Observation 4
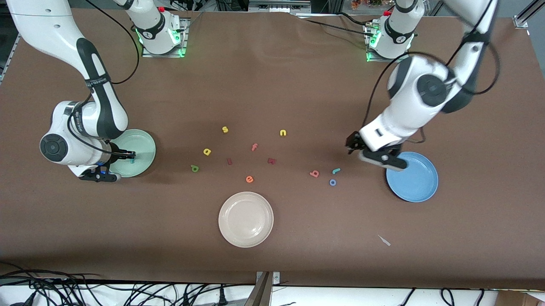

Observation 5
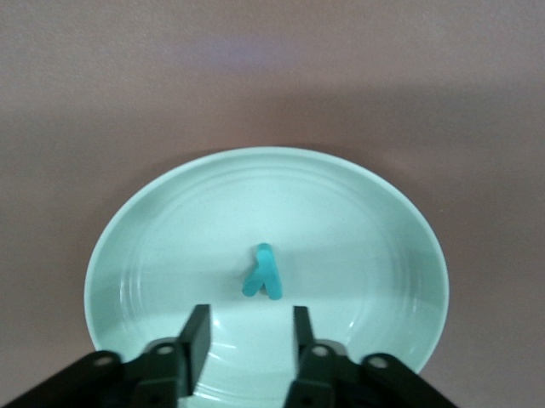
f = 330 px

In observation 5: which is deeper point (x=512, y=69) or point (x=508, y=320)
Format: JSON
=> {"value": "point (x=508, y=320)"}
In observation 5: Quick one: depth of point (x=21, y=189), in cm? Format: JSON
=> {"value_cm": 17.6}
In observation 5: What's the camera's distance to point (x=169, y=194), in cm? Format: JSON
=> {"value_cm": 16.2}
